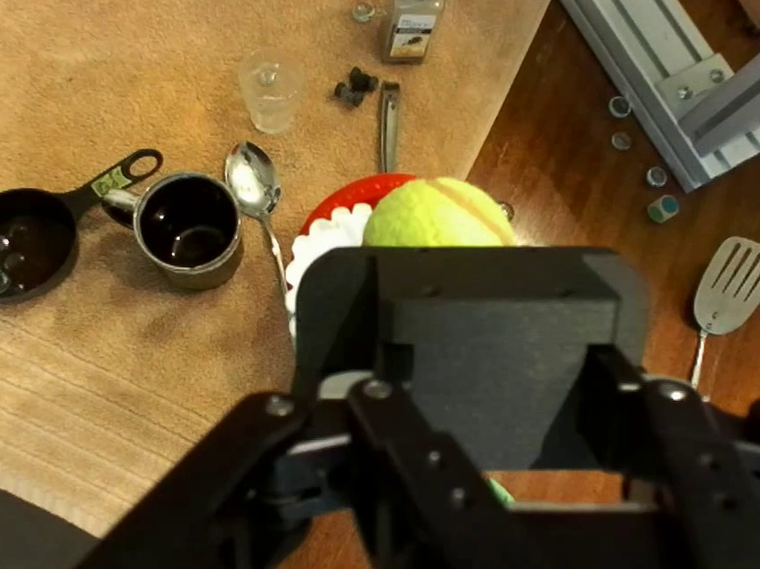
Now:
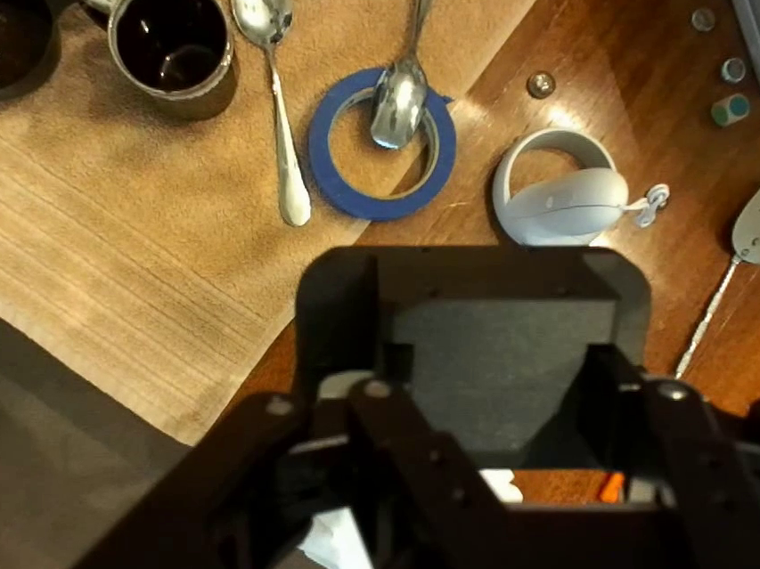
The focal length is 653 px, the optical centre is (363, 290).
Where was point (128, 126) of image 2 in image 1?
[148, 304]
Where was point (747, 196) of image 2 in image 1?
[698, 277]
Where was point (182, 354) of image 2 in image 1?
hidden
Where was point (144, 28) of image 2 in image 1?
[159, 216]
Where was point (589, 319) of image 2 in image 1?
moved
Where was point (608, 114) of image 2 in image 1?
[563, 227]
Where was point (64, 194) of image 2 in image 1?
[93, 375]
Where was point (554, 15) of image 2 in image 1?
[499, 155]
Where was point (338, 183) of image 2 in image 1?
hidden
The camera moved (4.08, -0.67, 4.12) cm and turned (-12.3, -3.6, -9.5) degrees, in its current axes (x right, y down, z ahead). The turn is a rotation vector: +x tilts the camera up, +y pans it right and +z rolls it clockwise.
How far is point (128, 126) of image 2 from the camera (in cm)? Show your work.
Same point in image 1: (148, 304)
Lens distortion: small
With the camera's turn undone = (148, 304) rotated by (12.3, 3.6, 9.5) degrees = (200, 131)
Disparity in x = 200 − 128 = 72 px
Pixels from centre = 200 − 363 = -163 px
Depth = (focal length × move right − pixels from centre × move ahead) / disparity = (653 × 4.08 − (-163) × 4.12) / 72 = (2664.24 − (-671.56)) / 72 = 3335.8 / 72 = 46.3 cm
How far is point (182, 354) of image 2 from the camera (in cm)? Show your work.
Same point in image 1: hidden, so can't triangulate
Depth ≈ 47.7 cm
